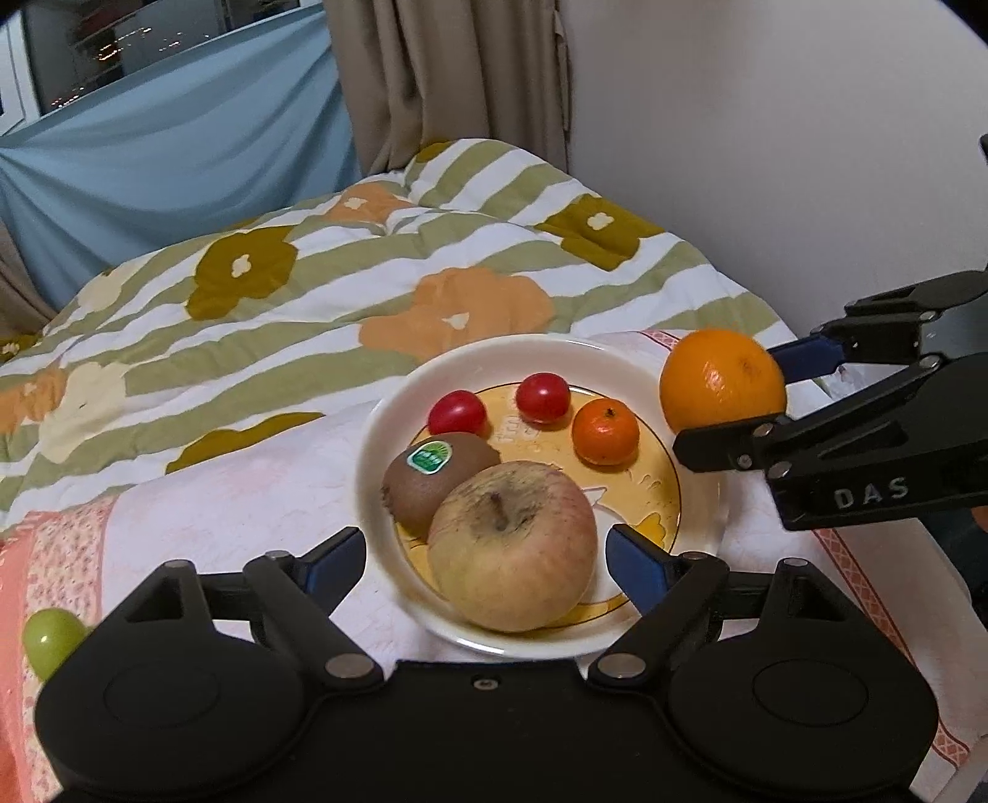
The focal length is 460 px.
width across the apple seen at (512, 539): 6.8 cm
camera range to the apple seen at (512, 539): 16.8 cm
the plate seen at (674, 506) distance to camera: 23.7 cm
